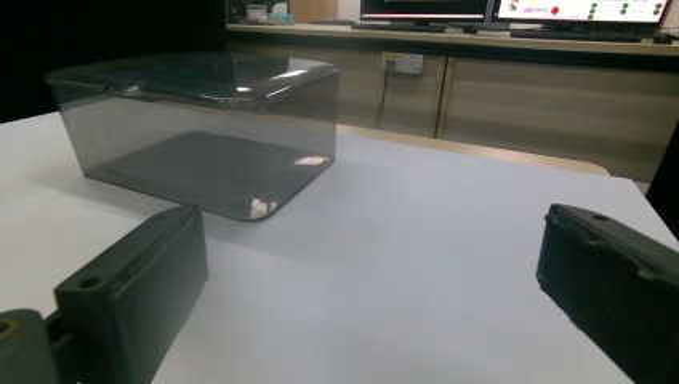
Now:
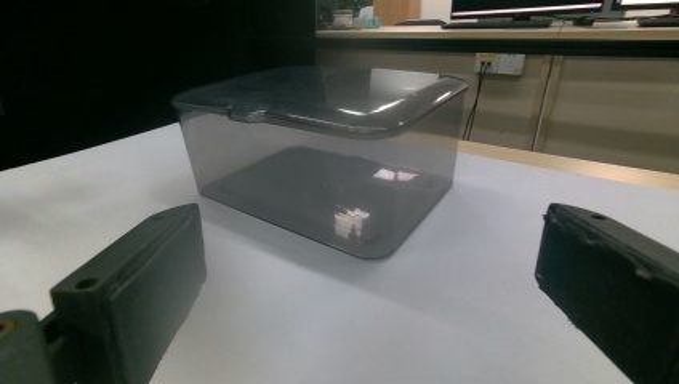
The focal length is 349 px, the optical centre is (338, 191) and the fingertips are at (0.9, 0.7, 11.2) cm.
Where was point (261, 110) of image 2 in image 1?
[137, 86]
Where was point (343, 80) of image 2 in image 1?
[226, 63]
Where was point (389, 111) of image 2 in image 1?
[260, 86]
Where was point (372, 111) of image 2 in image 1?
[243, 85]
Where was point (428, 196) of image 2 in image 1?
[309, 168]
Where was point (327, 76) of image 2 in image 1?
[212, 59]
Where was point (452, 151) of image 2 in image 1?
[332, 130]
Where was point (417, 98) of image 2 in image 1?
[288, 76]
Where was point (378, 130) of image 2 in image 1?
[246, 101]
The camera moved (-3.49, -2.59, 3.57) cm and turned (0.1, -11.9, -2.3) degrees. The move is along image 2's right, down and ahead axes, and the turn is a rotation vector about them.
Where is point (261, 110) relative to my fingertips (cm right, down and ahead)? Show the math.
In image 1: (137, 86)
Lens distortion: small
Corrected for the turn = (137, 86) rotated by (-0.1, 11.9, 2.3) degrees = (228, 90)
Shift in x = 228 - 261 = -33 px
Pixels from centre = 228 - 338 = -110 px
Depth = (focal length * move right - pixels from centre * move ahead) / shift = (349 * (-3.49) - (-110) * 3.57) / (-33) = (-1218.01 - (-392.7)) / (-33) = -825.31 / (-33) = 25.0 cm
Right of the camera = (x - centre x) * depth / focal length = (261 - 338) * 25.0 / 349 = -5.5 cm
Down from the camera = (y - centre y) * depth / focal length = (110 - 191) * 25.0 / 349 = -5.8 cm
Offset = (right, down, depth) - fingertips = (-5.5, -5.8, 25.0) - (0.9, 0.7, 11.2) = (-6.4, -6.5, 13.8) cm
Between the fingers? no
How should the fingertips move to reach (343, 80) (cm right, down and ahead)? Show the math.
In image 1: (226, 63)
Lens distortion: small
Corrected for the turn = (226, 63) rotated by (-0.1, 11.9, 2.3) degrees = (307, 66)
Shift in x = 307 - 343 = -36 px
Pixels from centre = 307 - 338 = -31 px
Depth = (focal length * move right - pixels from centre * move ahead) / shift = (349 * (-3.49) - (-31) * 3.57) / (-36) = (-1218.01 - (-110.67)) / (-36) = -1107.34 / (-36) = 30.8 cm
Right of the camera = (x - centre x) * depth / focal length = (343 - 338) * 30.8 / 349 = 0.4 cm
Down from the camera = (y - centre y) * depth / focal length = (80 - 191) * 30.8 / 349 = -9.8 cm
Offset = (right, down, depth) - fingertips = (0.4, -9.8, 30.8) - (0.9, 0.7, 11.2) = (-0.5, -10.5, 19.6) cm
Between the fingers? no
